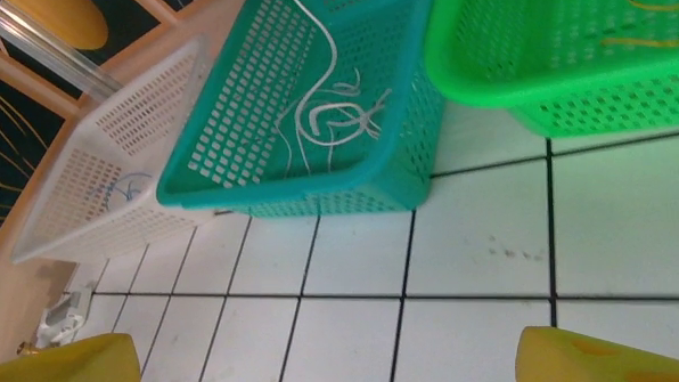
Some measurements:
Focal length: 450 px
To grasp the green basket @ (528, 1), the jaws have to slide right.
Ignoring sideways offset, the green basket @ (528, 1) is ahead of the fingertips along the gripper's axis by 12.6 inches.
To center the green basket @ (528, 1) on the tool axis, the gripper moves 6.6 inches right and 1.8 inches up.
